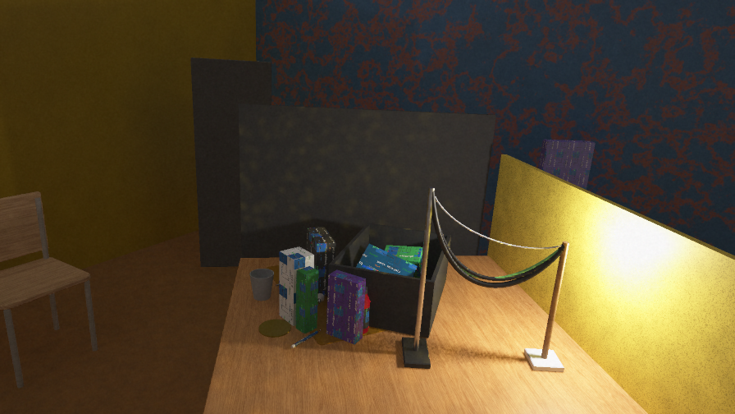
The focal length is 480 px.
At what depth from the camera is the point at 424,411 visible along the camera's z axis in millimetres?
1046

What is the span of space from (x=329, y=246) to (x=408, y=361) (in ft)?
1.462

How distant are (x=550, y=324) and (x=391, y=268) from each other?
451 millimetres

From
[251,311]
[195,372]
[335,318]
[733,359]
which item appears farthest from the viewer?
[195,372]

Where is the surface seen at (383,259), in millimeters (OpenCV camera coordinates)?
(47, 154, 1408)

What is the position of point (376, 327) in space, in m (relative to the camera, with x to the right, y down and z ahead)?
(0.025, 0.343, 1.359)

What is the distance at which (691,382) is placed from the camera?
0.965 metres

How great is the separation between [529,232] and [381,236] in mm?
506

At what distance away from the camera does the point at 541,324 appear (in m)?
1.438

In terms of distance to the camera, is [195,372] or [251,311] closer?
[251,311]

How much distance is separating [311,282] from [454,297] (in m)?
0.534

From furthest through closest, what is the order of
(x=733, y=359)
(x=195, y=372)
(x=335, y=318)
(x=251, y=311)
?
1. (x=195, y=372)
2. (x=251, y=311)
3. (x=335, y=318)
4. (x=733, y=359)

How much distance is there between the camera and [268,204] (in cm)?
188.8

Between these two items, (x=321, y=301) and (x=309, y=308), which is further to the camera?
(x=321, y=301)

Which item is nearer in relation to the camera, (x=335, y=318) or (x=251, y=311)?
(x=335, y=318)

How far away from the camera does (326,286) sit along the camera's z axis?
1512mm

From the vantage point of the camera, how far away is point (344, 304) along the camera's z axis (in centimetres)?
125.8

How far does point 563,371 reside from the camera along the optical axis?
121.0cm

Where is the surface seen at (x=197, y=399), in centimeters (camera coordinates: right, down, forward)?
(-84.0, 94.9, 235.0)

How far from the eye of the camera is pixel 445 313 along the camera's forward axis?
1467 millimetres

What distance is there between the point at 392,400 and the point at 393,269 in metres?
0.408

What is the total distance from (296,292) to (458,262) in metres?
0.449

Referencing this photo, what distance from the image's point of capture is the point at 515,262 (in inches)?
67.38
